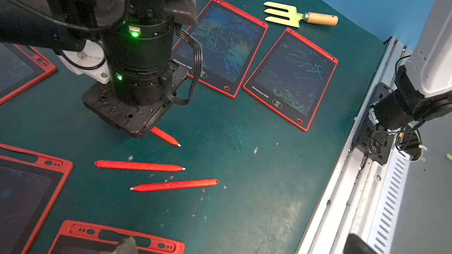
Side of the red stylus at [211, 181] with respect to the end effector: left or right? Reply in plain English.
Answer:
Easy: left.
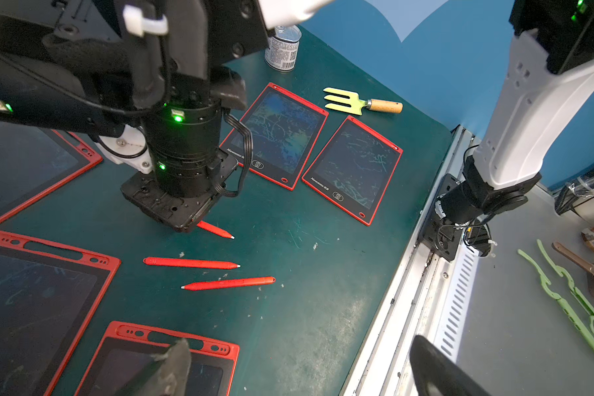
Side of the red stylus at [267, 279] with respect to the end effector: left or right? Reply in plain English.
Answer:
Easy: left.
